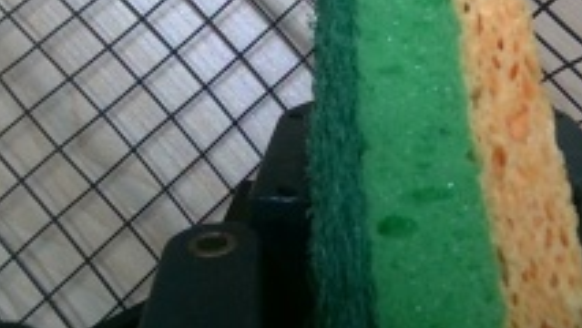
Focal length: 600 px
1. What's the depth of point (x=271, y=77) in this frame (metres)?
roughly 0.166 m
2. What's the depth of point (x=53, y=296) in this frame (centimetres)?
roughly 16.2 cm
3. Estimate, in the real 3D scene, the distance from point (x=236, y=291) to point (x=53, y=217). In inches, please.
roughly 4.4 in
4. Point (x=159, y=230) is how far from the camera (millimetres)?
roughly 162 mm
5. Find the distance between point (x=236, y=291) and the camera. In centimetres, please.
roughly 6.7 cm
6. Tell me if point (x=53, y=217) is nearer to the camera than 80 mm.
no
